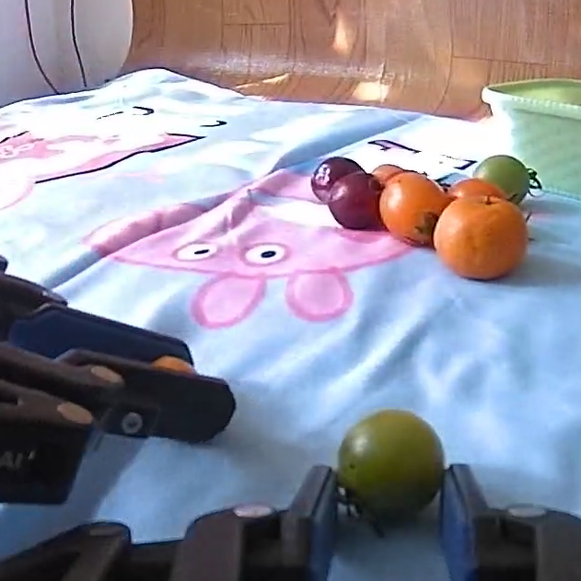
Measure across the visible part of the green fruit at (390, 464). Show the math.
Physical size: about 2.4 cm
Opposite edges: (366, 416), (415, 515)
Size in the image = sqrt((415 - 366)^2 + (515 - 416)^2) = 110 px
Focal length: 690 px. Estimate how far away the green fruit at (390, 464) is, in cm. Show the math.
Depth = focal length * physical size / size in the image = 690 * 2.4 / 110 = 15.1 cm
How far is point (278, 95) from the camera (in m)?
0.643
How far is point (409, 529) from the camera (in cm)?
14.7
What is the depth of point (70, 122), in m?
0.560
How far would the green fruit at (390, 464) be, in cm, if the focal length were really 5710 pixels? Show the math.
Depth = focal length * physical size / size in the image = 5710 * 2.4 / 110 = 124.6 cm
